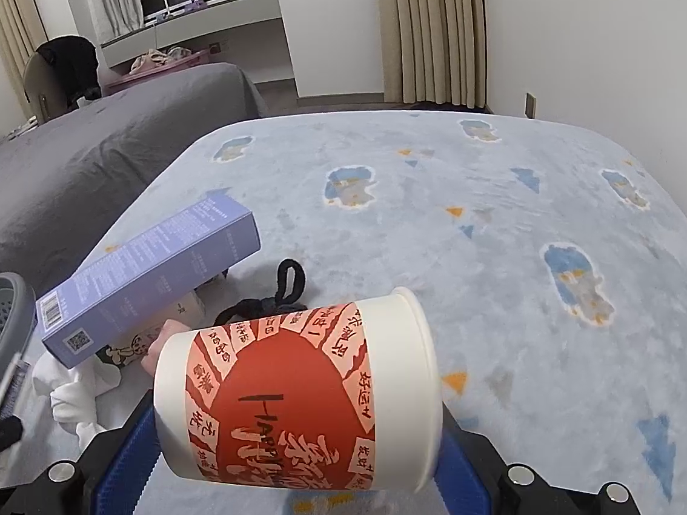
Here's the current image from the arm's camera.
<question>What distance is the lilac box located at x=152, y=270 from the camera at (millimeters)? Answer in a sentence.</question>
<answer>The lilac box located at x=152, y=270 has a depth from the camera of 206 millimeters.</answer>
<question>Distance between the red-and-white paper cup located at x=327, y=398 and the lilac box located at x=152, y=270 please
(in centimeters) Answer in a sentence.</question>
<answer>Going straight from the red-and-white paper cup located at x=327, y=398 to the lilac box located at x=152, y=270 covers 15.1 centimeters.</answer>
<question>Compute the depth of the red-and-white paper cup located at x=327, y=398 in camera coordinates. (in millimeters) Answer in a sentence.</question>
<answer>Measured from the camera, the red-and-white paper cup located at x=327, y=398 is 93 millimeters away.</answer>
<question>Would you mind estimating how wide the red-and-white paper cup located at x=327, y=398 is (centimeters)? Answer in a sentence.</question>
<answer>The breadth of the red-and-white paper cup located at x=327, y=398 is about 5.2 centimeters.</answer>
